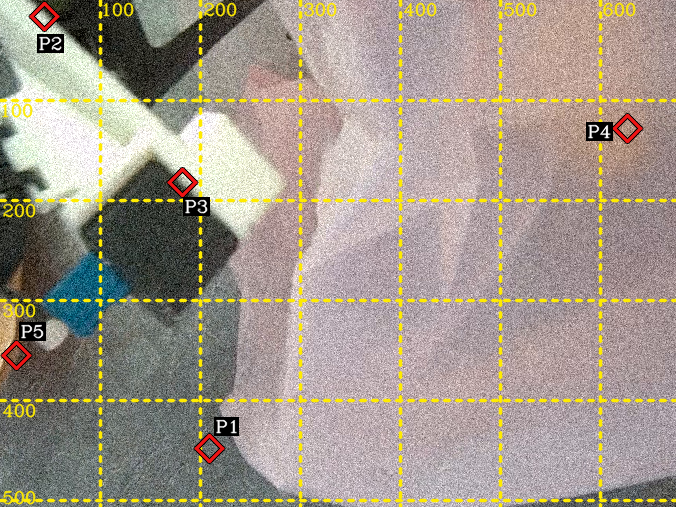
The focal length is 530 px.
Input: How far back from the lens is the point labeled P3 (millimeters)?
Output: 119 mm
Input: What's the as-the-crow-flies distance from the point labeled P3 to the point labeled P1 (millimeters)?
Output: 279 mm
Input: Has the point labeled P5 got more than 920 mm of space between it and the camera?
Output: no
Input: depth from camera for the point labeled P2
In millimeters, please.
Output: 117 mm
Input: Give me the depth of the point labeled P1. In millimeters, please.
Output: 357 mm
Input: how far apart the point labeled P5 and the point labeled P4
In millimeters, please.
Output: 420 mm
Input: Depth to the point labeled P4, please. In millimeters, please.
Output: 239 mm
